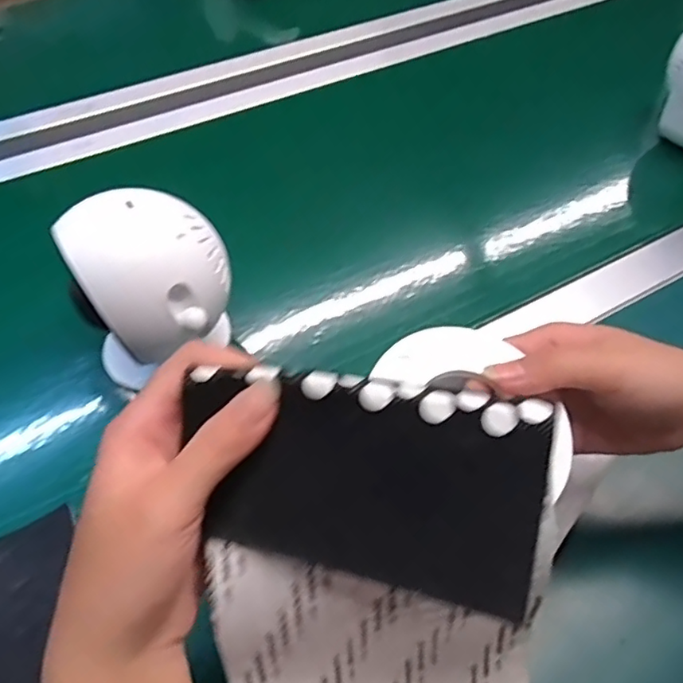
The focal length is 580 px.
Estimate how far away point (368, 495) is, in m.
0.20
